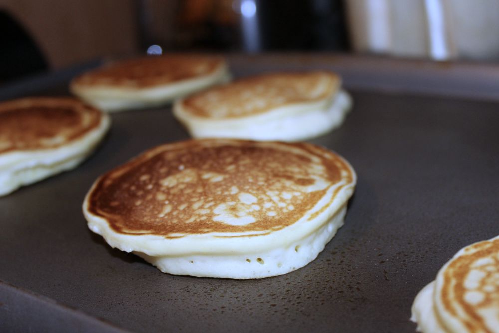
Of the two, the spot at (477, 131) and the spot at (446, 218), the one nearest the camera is the spot at (446, 218).
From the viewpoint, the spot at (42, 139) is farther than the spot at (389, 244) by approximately 91 mm.
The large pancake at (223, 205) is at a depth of 342 mm.
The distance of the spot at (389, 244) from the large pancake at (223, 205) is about 68 mm.
